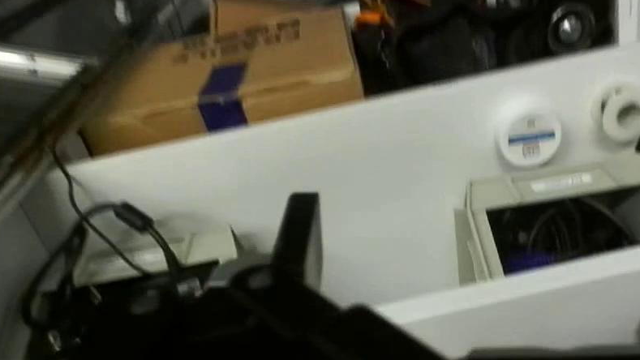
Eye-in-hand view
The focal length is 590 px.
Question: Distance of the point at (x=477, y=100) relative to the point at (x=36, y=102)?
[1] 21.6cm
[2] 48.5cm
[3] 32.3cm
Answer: 2

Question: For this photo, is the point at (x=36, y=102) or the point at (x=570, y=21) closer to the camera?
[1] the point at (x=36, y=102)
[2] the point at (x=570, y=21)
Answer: 1

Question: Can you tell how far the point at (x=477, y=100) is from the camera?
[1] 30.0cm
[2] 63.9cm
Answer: 2

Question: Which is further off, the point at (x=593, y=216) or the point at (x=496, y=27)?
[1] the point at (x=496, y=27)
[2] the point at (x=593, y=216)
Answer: 1

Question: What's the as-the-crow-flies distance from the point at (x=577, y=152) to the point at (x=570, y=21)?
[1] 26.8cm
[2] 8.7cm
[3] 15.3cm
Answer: 1

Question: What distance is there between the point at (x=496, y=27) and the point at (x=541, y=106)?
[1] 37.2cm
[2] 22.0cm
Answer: 2

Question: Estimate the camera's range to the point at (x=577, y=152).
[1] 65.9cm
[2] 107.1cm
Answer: 1

